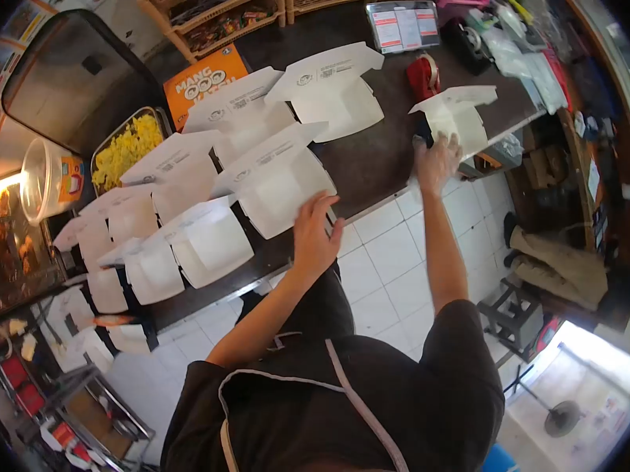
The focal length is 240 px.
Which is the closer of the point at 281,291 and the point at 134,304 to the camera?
the point at 281,291

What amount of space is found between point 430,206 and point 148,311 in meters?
0.736

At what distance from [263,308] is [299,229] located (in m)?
0.146

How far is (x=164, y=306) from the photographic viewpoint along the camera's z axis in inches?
20.83

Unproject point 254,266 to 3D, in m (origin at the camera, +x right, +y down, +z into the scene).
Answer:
(-0.139, 0.071, 0.547)

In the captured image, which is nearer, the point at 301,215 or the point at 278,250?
the point at 301,215

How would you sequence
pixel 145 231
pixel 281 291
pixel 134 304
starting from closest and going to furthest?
pixel 281 291, pixel 134 304, pixel 145 231

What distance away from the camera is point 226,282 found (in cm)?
54.1

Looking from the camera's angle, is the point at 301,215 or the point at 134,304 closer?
the point at 301,215

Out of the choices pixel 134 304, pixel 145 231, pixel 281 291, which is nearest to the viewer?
pixel 281 291

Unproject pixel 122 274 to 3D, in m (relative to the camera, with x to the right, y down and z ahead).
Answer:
(-0.543, 0.111, 0.518)

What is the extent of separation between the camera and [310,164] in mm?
533

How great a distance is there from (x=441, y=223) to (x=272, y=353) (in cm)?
37.8

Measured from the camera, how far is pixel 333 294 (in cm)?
67.9

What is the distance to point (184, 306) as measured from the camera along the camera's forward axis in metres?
0.546

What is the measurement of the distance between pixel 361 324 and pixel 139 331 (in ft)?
4.259

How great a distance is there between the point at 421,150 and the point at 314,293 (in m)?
0.461

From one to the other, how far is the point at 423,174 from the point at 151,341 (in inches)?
33.99

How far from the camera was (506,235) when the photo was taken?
1443 millimetres

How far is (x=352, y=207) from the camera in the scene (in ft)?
1.848

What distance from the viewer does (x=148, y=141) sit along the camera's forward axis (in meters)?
0.498

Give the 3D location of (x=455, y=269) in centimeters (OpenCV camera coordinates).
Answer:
(24.6, 6.0, 36.8)

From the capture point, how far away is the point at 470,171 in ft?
4.162
